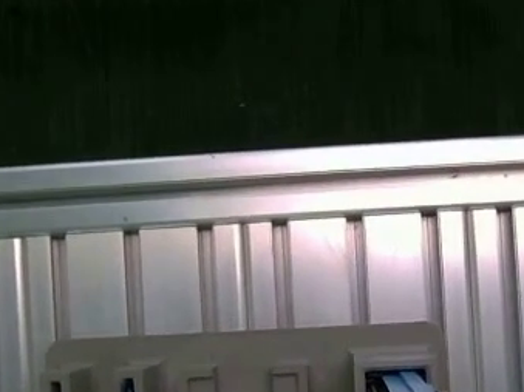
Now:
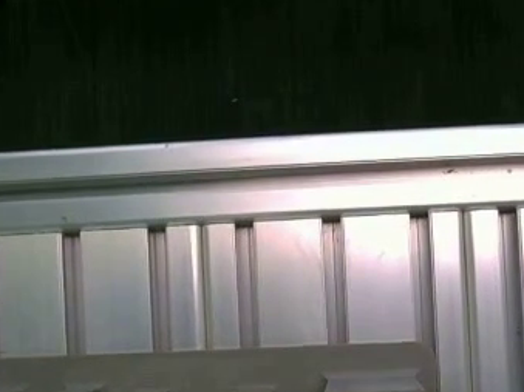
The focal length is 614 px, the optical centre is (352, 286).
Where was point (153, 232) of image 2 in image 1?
[201, 230]
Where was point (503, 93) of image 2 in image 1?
[499, 97]
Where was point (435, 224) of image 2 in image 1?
[442, 222]
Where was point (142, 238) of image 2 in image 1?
[192, 235]
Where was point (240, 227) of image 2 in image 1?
[276, 225]
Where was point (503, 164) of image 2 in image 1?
[500, 170]
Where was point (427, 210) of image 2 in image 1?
[436, 210]
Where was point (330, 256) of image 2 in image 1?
[353, 250]
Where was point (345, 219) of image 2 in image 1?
[366, 218]
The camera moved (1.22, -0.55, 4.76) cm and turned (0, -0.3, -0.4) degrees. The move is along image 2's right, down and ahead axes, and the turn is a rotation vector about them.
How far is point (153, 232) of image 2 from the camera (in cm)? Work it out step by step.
Match in image 1: (201, 230)
Lens distortion: small
With the camera's turn undone = (201, 230) rotated by (0, 0.3, 0.4) degrees = (205, 229)
Parallax in x = 205 − 153 = 52 px
Pixels from centre = 205 − 352 = -147 px
Depth = (focal length × move right − pixels from centre × move ahead) / parallax = (614 × 1.22 − (-147) × 4.76) / 52 = (749.08 − (-699.72)) / 52 = 1448.8 / 52 = 27.9 cm
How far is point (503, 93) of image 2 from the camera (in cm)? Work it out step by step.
Match in image 1: (499, 97)
Lens distortion: small
With the camera's turn undone = (499, 97) rotated by (0, 0.3, 0.4) degrees = (504, 98)
Parallax in y = 98 − 93 = 5 px, too small to triangulate
Depth by eye ≈ 106.8 cm
